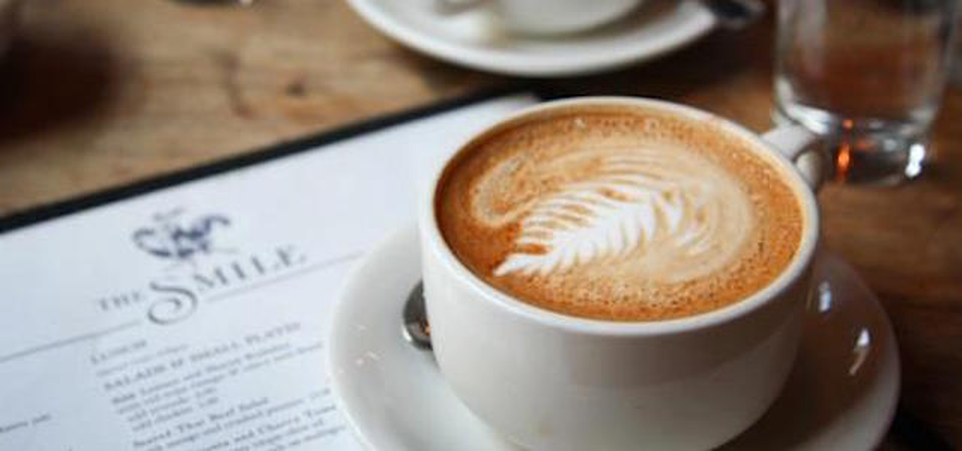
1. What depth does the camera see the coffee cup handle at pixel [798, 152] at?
47.1 cm
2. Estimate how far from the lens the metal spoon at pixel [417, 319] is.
48.6 cm
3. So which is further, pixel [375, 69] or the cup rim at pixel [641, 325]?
pixel [375, 69]
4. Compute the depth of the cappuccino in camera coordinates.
45.1 cm
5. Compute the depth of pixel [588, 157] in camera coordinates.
47.2 cm
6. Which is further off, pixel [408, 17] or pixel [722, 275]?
pixel [408, 17]
